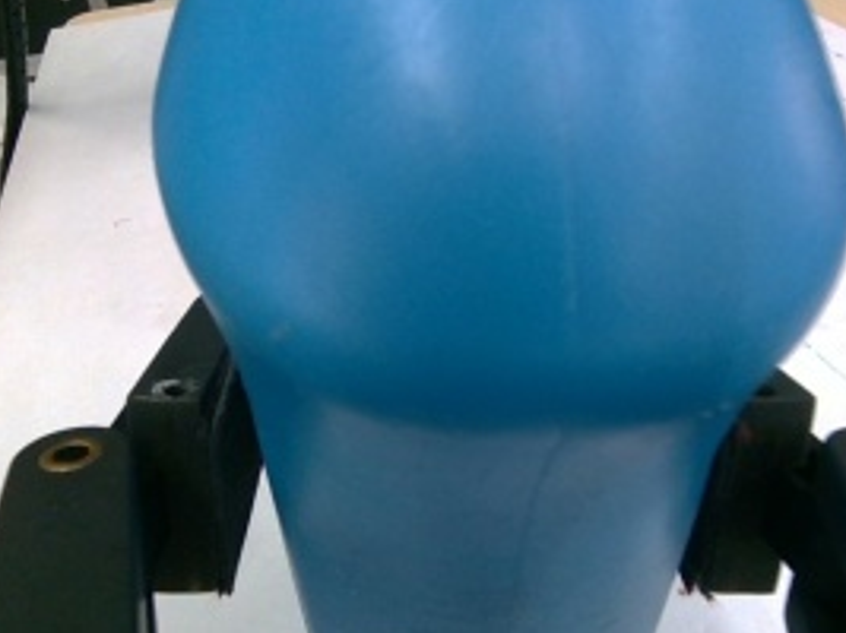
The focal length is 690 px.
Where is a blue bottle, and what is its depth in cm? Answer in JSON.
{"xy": [502, 147], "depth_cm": 4.6}
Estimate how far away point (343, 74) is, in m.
0.05
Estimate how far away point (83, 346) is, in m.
0.26
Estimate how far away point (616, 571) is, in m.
0.07
